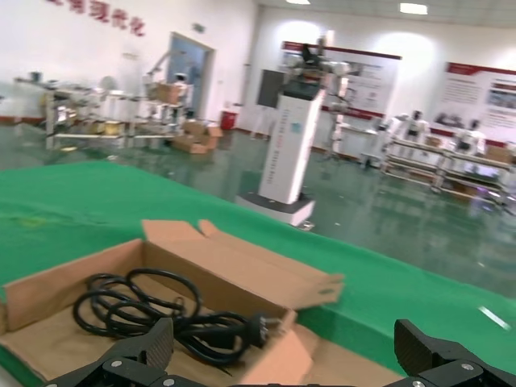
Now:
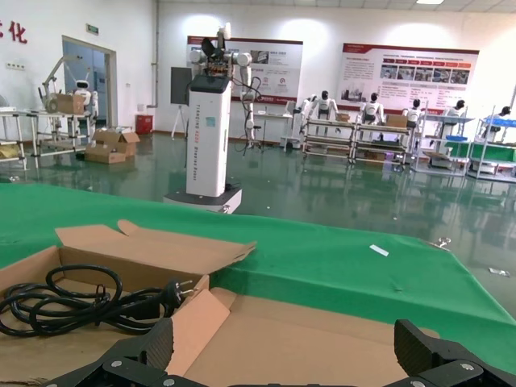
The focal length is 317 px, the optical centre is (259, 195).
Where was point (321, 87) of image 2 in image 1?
[414, 106]
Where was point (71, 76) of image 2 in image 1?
[173, 69]
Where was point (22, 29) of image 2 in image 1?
[142, 24]
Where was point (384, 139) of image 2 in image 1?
[479, 172]
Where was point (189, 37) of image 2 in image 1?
[284, 42]
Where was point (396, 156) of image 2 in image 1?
[488, 193]
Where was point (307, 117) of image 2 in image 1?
[393, 136]
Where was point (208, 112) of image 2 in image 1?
[294, 118]
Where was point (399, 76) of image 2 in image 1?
[509, 105]
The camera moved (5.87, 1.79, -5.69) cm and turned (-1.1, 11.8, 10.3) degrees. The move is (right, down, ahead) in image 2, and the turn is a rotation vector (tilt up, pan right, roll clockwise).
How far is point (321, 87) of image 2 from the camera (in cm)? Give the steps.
In image 1: (414, 106)
Lens distortion: small
Without the rotation = (414, 106) rotated by (1.1, -11.8, -10.3) degrees = (323, 87)
Disparity in x = 323 - 321 = 2 px, too small to triangulate
Estimated depth ≈ 631.8 cm
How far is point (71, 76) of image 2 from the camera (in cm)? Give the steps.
In image 1: (173, 69)
Lens distortion: small
Without the rotation = (173, 69) rotated by (1.1, -11.8, -10.3) degrees = (72, 75)
Disparity in x = 72 - 71 = 1 px, too small to triangulate
Estimated depth ≈ 535.2 cm
